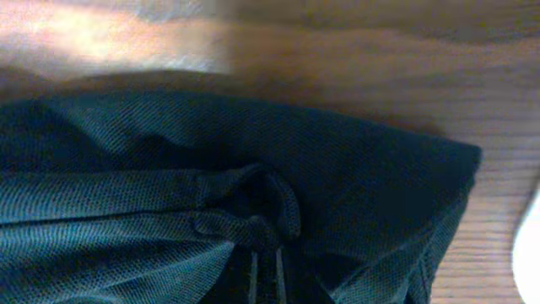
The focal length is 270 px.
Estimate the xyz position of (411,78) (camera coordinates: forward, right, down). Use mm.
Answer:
(85, 45, -22)

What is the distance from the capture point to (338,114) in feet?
0.286

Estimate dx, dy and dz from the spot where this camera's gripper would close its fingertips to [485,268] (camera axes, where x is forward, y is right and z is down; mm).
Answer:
(15, 88, 13)

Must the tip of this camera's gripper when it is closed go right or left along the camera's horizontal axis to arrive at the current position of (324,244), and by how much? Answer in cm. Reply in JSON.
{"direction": "right", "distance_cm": 1.7}

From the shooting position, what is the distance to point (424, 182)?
0.086 meters

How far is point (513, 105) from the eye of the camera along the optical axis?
0.286 feet

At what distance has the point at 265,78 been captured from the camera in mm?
86

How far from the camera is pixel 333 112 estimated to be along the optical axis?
88mm

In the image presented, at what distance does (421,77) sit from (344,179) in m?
0.040

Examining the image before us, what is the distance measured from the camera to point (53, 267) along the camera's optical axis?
0.089 metres

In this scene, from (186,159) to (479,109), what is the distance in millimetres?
98

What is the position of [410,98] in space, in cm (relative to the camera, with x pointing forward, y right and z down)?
(8.7, 4.6, -1.7)

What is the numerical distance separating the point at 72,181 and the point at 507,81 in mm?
139

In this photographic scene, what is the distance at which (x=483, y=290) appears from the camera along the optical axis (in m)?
0.114

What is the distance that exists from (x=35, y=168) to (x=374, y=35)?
115 millimetres

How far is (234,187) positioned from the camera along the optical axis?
9.1 centimetres

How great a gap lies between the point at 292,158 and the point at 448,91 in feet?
0.177

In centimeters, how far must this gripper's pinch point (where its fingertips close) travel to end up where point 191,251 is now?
2.5

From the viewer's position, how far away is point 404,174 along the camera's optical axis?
8.7 centimetres

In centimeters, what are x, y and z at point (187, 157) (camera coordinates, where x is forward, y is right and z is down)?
(9.2, -2.7, 0.2)
